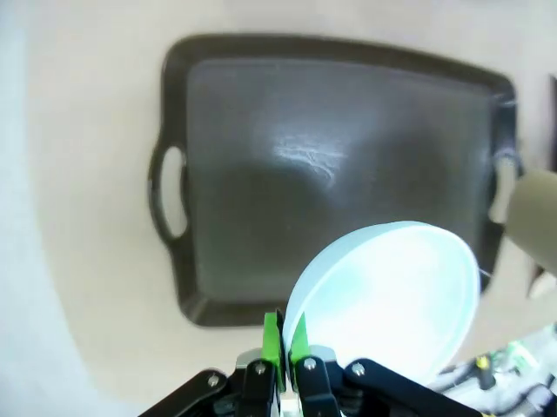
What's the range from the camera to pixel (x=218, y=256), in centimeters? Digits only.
31

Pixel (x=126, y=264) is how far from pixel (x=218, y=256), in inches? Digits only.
4

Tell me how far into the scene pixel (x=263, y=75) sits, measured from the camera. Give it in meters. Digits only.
0.27

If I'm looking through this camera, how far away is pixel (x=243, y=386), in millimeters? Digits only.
93

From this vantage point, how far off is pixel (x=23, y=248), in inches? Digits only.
11

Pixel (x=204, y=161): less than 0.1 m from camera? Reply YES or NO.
NO

